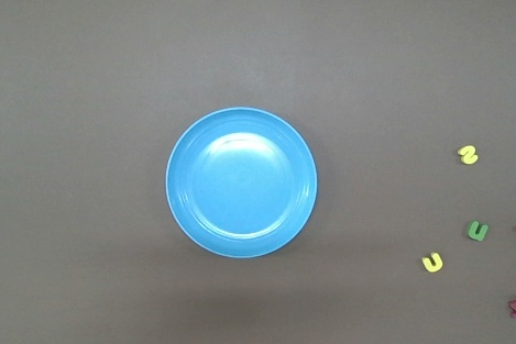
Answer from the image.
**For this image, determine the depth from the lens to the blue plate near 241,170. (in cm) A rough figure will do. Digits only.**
57

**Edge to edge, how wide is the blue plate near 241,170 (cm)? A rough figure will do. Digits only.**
20

